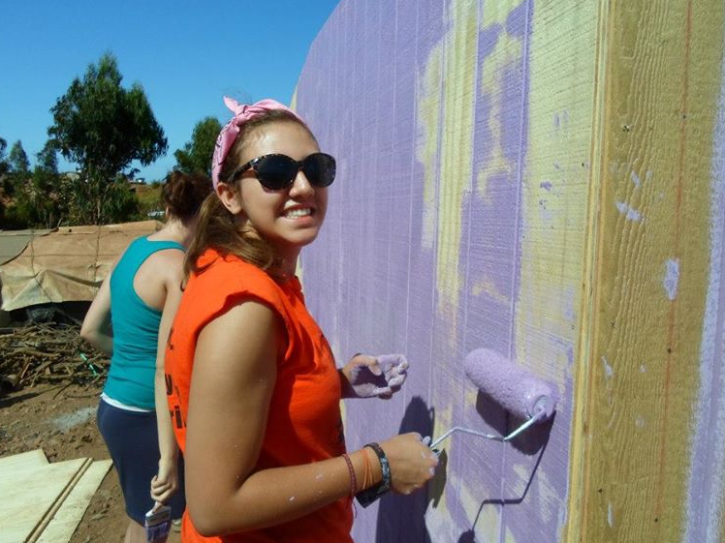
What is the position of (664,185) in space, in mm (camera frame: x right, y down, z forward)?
(478, -137, 900)

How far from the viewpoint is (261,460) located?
3.72ft

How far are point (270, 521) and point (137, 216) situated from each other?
80.2ft

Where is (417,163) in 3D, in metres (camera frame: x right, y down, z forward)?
(0.17, -0.34, 1.78)

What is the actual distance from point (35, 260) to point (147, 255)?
9482 mm

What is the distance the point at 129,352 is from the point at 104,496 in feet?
8.58

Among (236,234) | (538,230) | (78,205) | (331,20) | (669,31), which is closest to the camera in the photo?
(669,31)

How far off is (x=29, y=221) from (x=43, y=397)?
22879mm

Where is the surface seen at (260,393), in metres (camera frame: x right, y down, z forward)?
(-0.18, 0.22, 1.01)

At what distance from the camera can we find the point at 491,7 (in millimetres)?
1266

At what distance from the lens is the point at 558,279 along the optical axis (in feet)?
3.24

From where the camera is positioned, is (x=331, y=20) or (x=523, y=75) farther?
(x=331, y=20)

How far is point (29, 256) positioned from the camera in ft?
34.1

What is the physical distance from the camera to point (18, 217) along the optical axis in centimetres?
2808

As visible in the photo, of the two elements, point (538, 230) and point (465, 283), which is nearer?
point (538, 230)

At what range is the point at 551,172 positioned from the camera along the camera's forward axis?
1010mm

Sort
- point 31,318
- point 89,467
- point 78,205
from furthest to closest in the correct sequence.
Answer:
1. point 78,205
2. point 31,318
3. point 89,467

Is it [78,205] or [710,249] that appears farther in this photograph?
[78,205]

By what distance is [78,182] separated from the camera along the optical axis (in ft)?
71.5

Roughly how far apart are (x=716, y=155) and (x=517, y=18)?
475 mm

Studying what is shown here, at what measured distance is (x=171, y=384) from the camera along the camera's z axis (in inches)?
57.4

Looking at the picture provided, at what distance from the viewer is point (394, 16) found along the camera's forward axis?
2074 millimetres

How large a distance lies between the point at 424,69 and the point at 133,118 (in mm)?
24023
